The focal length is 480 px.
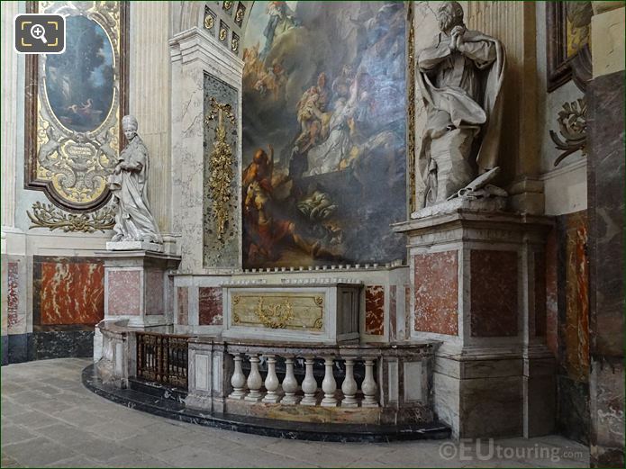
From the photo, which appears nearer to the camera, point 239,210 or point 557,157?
point 557,157

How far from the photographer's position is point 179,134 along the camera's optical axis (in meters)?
8.74

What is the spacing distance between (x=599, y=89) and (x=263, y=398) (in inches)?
143

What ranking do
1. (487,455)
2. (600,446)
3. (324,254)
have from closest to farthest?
(600,446) < (487,455) < (324,254)

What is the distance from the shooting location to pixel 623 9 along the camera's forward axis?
3076mm

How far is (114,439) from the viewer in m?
4.11

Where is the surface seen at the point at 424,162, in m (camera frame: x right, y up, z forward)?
(1.16, 0.75, 4.99)

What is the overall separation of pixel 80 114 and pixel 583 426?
30.3 feet

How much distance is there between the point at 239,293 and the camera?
7.88 meters

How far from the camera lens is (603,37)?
3180 mm

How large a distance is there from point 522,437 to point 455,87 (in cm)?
322

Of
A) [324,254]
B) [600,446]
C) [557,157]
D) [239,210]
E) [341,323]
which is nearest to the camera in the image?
[600,446]

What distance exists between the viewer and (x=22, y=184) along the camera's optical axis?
8.52m

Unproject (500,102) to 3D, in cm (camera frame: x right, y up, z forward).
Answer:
(174, 123, 448)

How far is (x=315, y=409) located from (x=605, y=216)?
8.91 feet

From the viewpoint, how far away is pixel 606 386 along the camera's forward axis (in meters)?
3.08

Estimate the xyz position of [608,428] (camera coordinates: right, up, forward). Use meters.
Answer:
(1.89, -1.24, 3.09)

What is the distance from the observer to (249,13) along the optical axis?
934 cm

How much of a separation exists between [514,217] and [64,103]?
8296 mm

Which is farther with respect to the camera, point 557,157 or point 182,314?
point 182,314

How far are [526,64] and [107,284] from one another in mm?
6730

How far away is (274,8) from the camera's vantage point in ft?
29.2

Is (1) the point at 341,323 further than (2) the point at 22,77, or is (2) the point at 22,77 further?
(2) the point at 22,77
